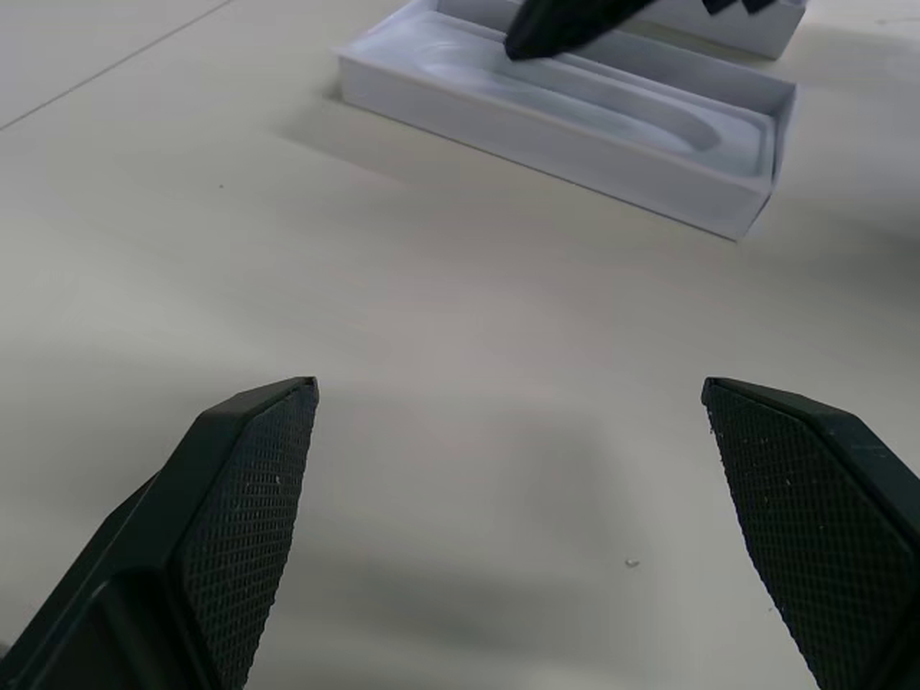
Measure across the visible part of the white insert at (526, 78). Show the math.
True size: about 18.4 cm
Edges: (377, 25), (779, 168)
Apparent size = sqrt((779 - 377)^2 + (168 - 25)^2) = 427 px
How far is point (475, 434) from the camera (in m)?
0.138
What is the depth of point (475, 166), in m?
0.220
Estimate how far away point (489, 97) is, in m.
0.216
